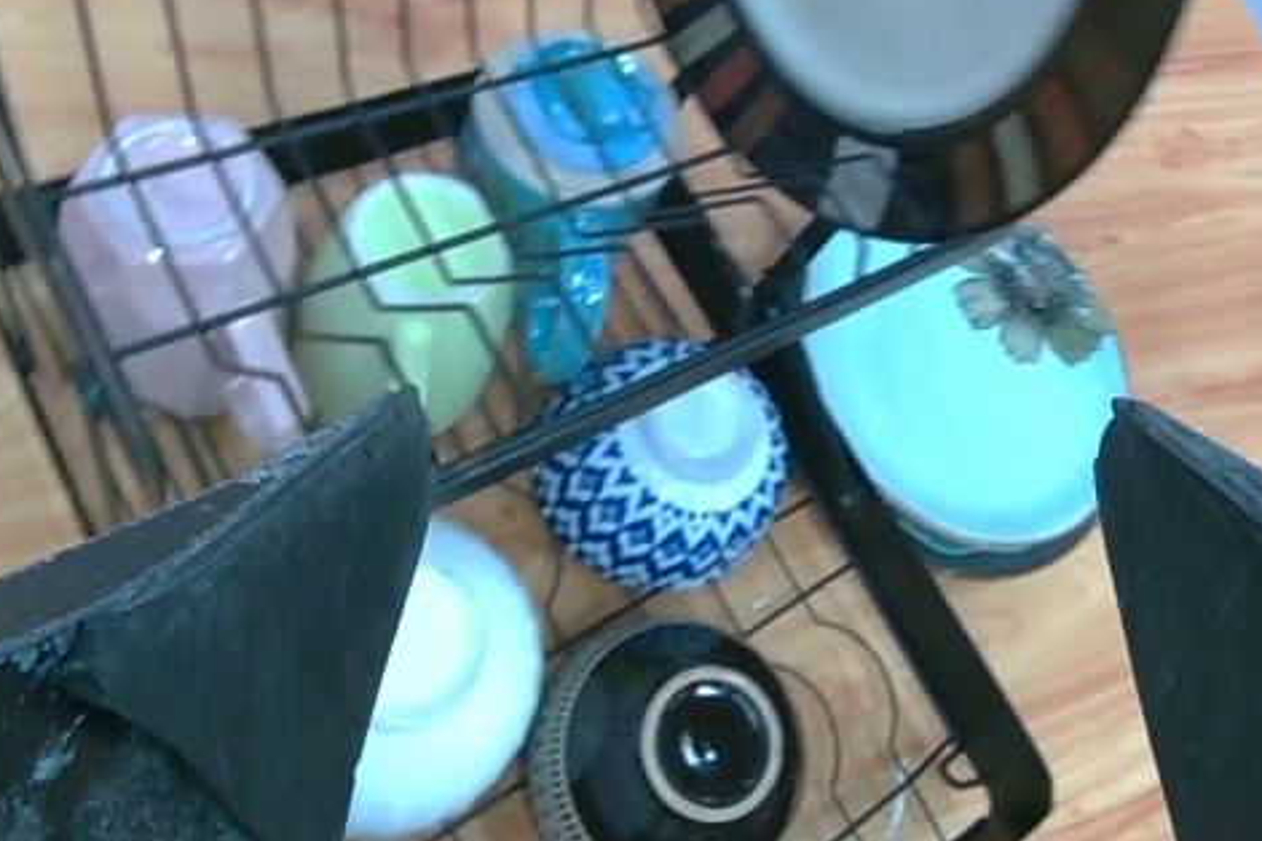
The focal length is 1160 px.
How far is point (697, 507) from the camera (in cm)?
47.4
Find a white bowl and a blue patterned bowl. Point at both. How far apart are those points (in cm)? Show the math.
White bowl: at (456, 705), depth ≈ 38.9 cm
Blue patterned bowl: at (655, 494), depth ≈ 47.0 cm
Difference across the image ≈ 8.2 cm
Depth difference = 47.0 - 38.9 = 8.1 cm
Straight-line distance = √(difference across the image² + depth difference²) = √(8.2² + 8.1²) = 11.5 cm
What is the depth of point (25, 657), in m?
0.067
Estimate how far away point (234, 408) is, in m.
0.430
